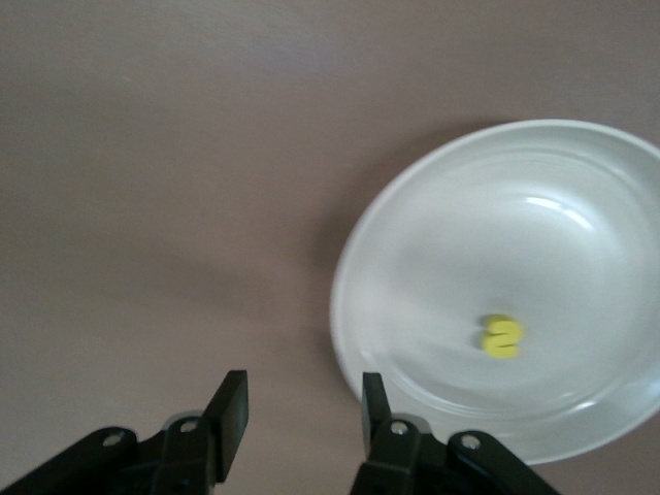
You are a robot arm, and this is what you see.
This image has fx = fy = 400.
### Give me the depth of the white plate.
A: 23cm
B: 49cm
A: 23cm

